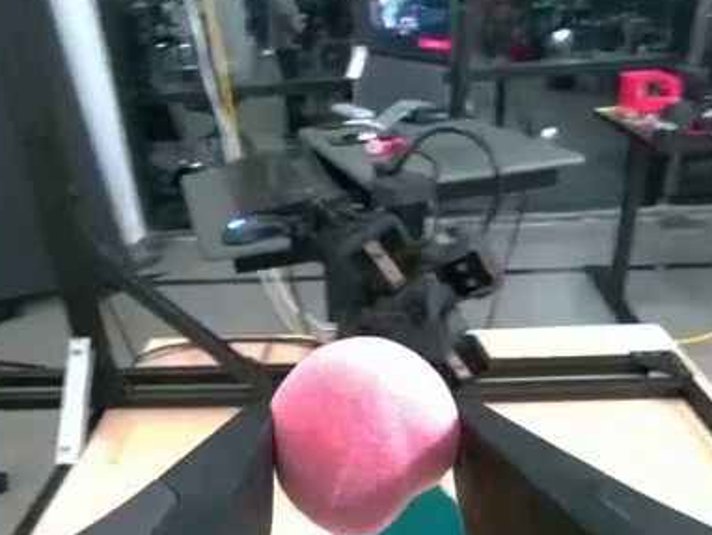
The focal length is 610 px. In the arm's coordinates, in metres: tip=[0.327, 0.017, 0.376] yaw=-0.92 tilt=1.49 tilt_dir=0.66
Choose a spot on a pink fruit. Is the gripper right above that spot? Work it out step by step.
Pink fruit: at (362, 435)
Going straight down, the gripper lands at: (372, 425)
Offset right in the image ~ -0.002 m
Offset up in the image ~ -0.011 m
Image right, in the arm's axes = (cos(yaw), sin(yaw)) = (cos(-0.92), sin(-0.92)) = (0.606, -0.796)
Image up, in the arm's axes = (-sin(yaw), cos(yaw)) = (0.796, 0.606)
Move = offset right * image right + offset up * image up = -0.002 * (0.606, -0.796) + (-0.011) * (0.796, 0.606) = (-0.010, -0.005) m
New position = tip + move = (0.327, 0.017) + (-0.010, -0.005) = (0.317, 0.012) m
Length of the move = sqrt((-0.010)**2 + (-0.005)**2) = 0.011 m
Lined up (within 0.02 m)? 0.011 < 0.02, so yes
